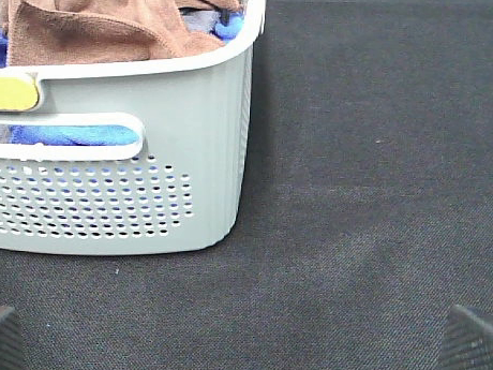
Tell me how to nudge the arm so it's aiming right at the towel at (x=107, y=20). Use a full sentence.
The sideways and vertical offset from the gripper's axis to the towel at (x=107, y=20) is 4.1 inches left and 2.3 inches up.
Depth estimate for the grey perforated basket at (x=96, y=187), please. Use a full sentence.
The z-distance from the camera to the grey perforated basket at (x=96, y=187) is 14.1 inches.
How far apart sideways are the gripper tips and the grey perforated basket at (x=96, y=187), and in what direction? Use a full sentence.
Relative to the jaws, the side-to-side position of the grey perforated basket at (x=96, y=187) is 3.5 inches left.
How far forward until the jaws are level with the towel at (x=107, y=20)? Use a full sentence.
The remaining forward travel before the fingers are even with the towel at (x=107, y=20) is 15.1 inches.
